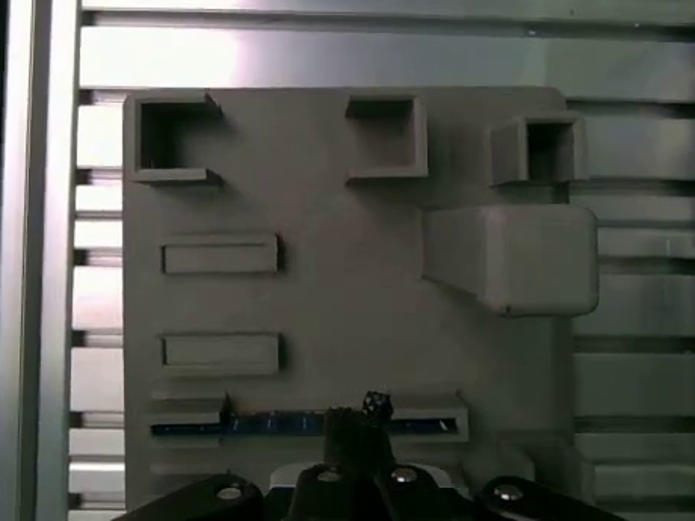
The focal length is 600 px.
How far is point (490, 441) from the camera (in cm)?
28.8
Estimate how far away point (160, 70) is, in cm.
29.5
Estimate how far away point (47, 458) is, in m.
0.289
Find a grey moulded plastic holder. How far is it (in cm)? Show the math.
Pixel: (159, 120)
Edges: (172, 92), (172, 184)
Apparent size = 184 - 92 = 92 px
Actual size ≈ 3.9 cm
Distance from the camera = focal length · actual size / apparent size = 600 · 3.9 / 92 = 25.4 cm
